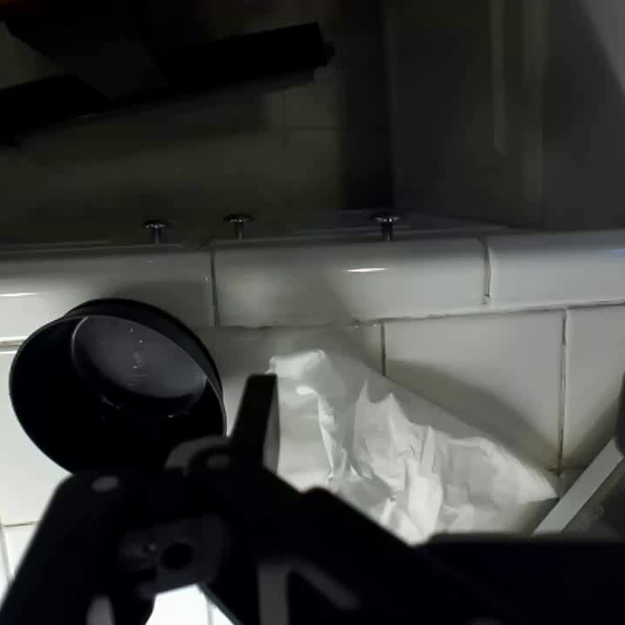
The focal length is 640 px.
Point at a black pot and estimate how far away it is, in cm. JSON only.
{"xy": [116, 391], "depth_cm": 34.4}
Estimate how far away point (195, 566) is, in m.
0.12
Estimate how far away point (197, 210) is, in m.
1.26
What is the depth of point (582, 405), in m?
0.39
